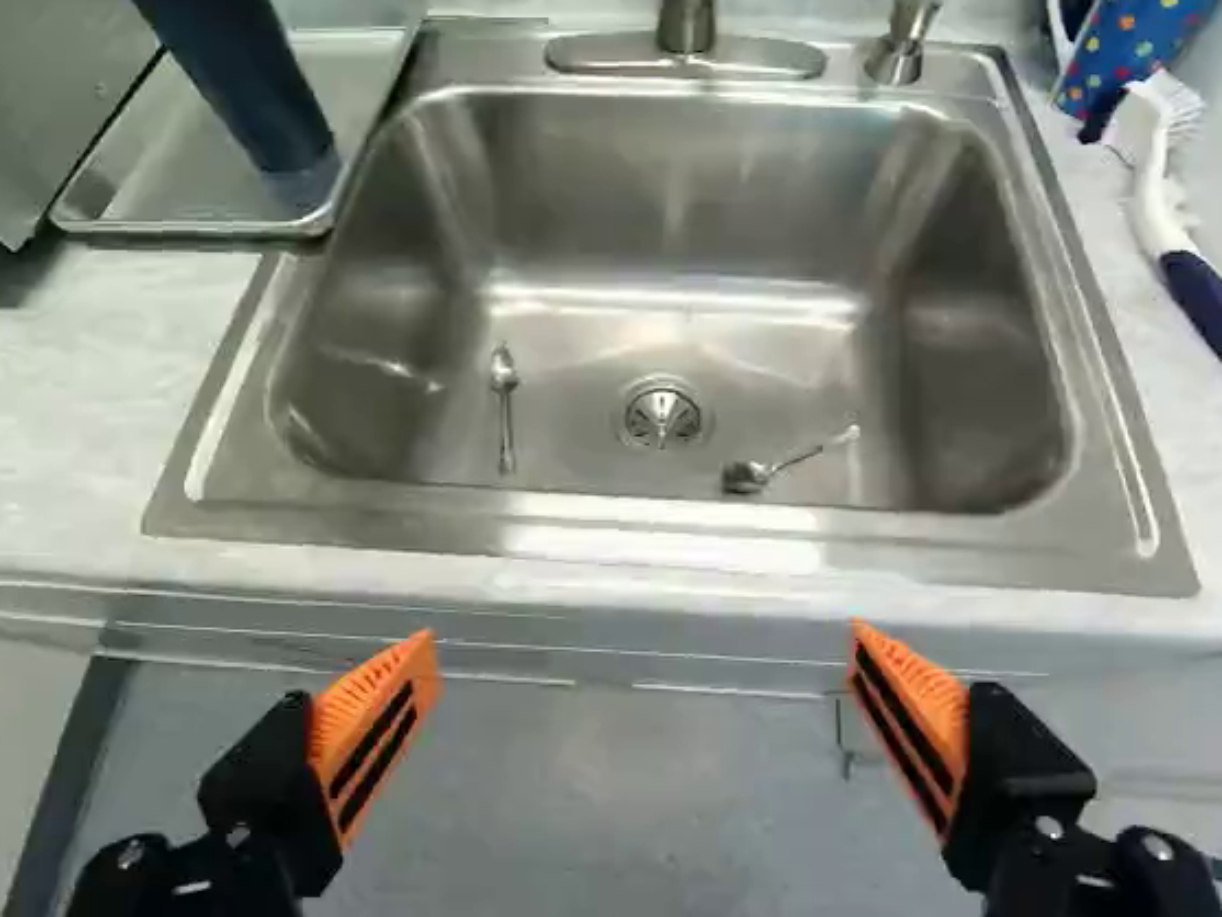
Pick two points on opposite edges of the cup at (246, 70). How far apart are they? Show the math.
True span: about 7.5 cm
Opposite edges: (204, 100), (288, 41)
Span in the image = sqrt((288 - 204)^2 + (100 - 41)^2) = 103 px
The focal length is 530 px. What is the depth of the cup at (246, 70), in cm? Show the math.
Depth = focal length * true span / span in the image = 530 * 7.5 / 103 = 38.6 cm
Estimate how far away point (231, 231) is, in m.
0.40
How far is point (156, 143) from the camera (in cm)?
43.1
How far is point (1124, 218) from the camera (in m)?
0.40
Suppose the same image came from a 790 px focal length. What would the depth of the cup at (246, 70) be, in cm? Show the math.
Depth = focal length * true span / span in the image = 790 * 7.5 / 103 = 57.5 cm
